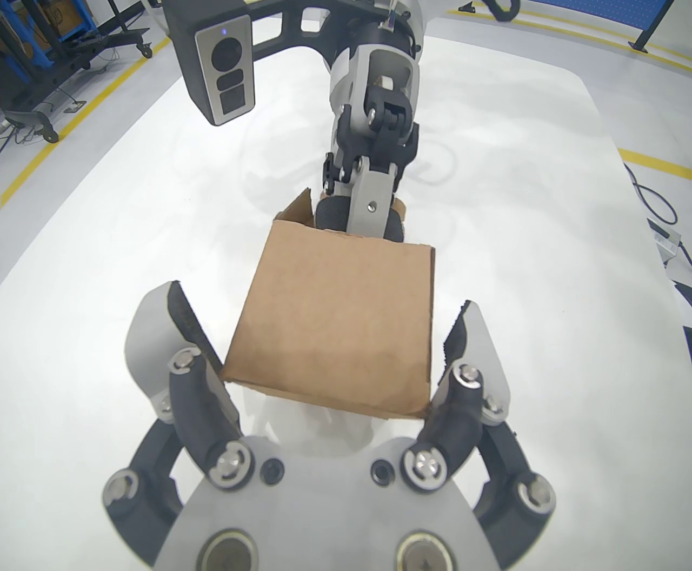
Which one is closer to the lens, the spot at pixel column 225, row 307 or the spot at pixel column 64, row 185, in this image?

The spot at pixel column 225, row 307

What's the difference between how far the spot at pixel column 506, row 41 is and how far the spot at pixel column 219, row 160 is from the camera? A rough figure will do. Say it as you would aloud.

One thousand four hundred ten millimetres

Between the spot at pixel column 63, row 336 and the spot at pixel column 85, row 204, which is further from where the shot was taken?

The spot at pixel column 85, row 204

